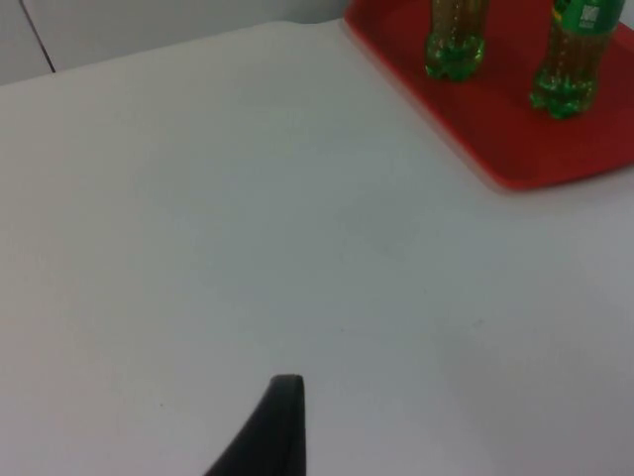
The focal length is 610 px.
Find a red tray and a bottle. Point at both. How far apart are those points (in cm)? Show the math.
Red tray: at (529, 149), depth ≈ 56.9 cm
Bottle: at (581, 24), depth ≈ 52.0 cm
Difference across the image ≈ 10.1 cm
Depth difference = 56.9 - 52.0 = 4.9 cm
Distance = √(difference across the image² + depth difference²) = √(10.1² + 4.9²) = 11.2 cm
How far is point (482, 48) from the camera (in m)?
0.633
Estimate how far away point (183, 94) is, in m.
0.661
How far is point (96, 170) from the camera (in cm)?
59.1
